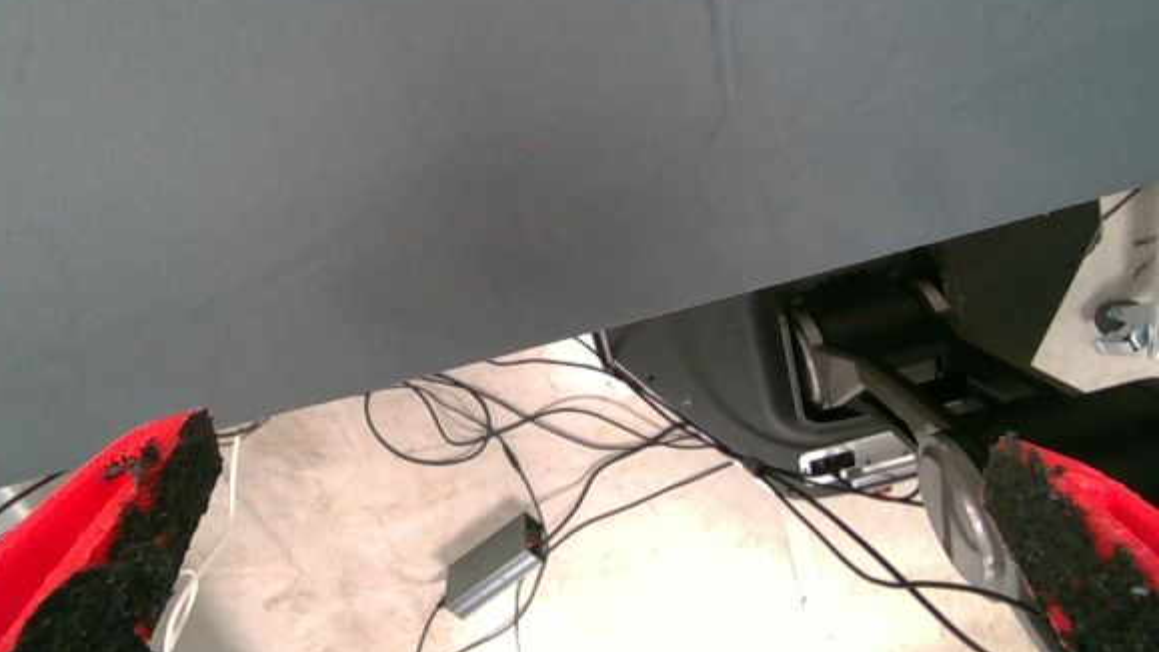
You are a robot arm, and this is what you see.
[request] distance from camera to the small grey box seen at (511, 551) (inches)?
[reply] Depth: 63.3 in.
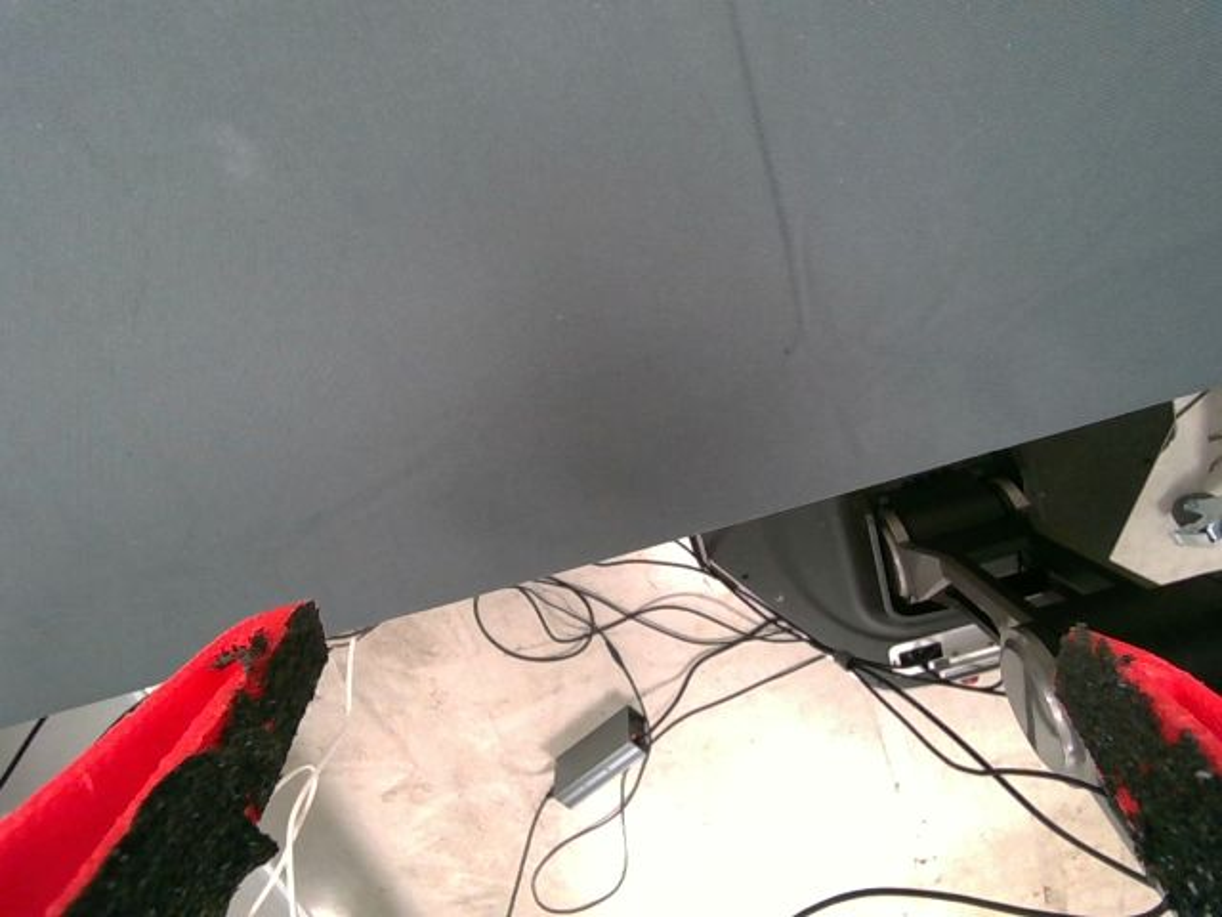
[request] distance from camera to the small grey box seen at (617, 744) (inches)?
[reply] Depth: 63.0 in.
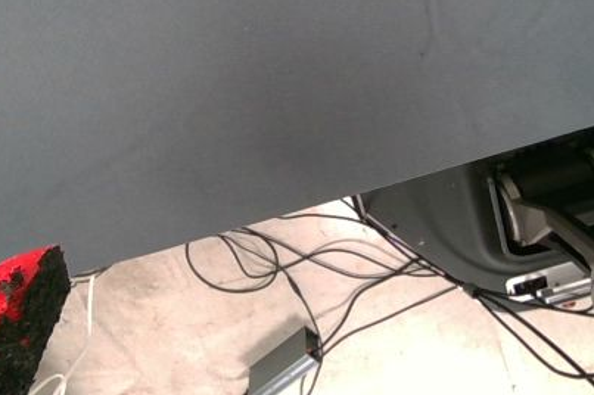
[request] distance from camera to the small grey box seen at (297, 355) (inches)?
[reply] Depth: 63.0 in.
